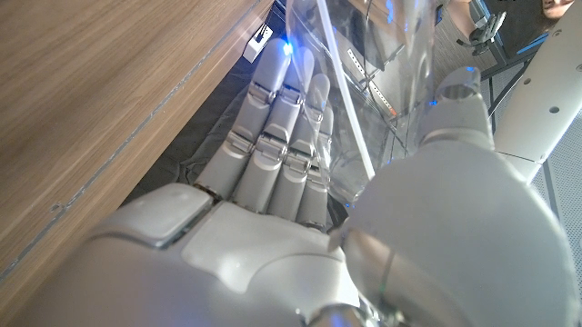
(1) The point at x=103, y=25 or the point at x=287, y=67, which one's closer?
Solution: The point at x=287, y=67
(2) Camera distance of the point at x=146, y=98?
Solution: 0.334m
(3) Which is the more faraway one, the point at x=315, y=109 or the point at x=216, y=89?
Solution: The point at x=216, y=89
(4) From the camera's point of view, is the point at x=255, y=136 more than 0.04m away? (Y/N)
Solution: Y
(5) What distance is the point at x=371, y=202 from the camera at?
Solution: 0.058m
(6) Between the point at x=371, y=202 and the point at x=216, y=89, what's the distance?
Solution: 0.824m
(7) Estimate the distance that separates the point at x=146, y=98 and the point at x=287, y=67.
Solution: 0.334m
